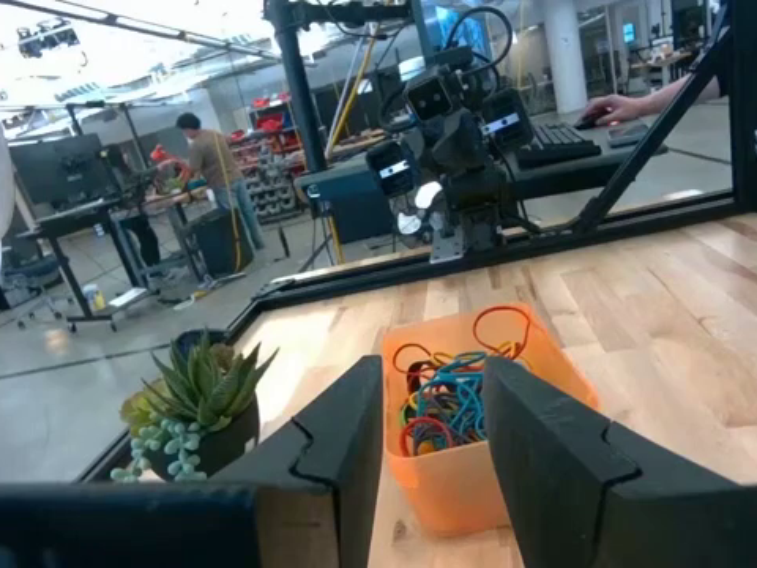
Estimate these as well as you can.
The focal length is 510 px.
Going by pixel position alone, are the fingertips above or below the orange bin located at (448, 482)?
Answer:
above
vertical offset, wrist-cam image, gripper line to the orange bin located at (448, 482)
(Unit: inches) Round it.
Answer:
down: 5
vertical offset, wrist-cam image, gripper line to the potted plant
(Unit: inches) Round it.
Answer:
down: 6
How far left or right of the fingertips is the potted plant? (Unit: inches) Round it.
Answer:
left: 6
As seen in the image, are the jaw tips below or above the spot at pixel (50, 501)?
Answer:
above
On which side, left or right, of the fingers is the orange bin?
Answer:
right
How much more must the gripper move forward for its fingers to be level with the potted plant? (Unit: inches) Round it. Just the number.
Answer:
7
